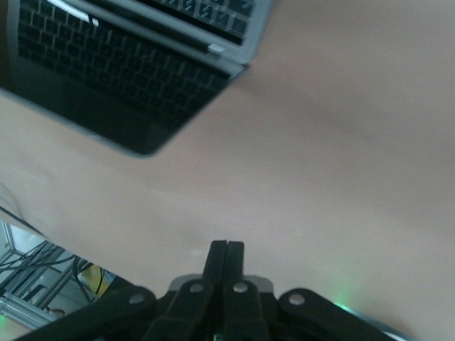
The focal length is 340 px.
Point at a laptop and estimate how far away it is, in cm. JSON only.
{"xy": [136, 20], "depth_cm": 37.2}
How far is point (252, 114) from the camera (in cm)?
40.4
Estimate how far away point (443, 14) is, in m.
0.29
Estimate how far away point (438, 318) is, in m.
0.49
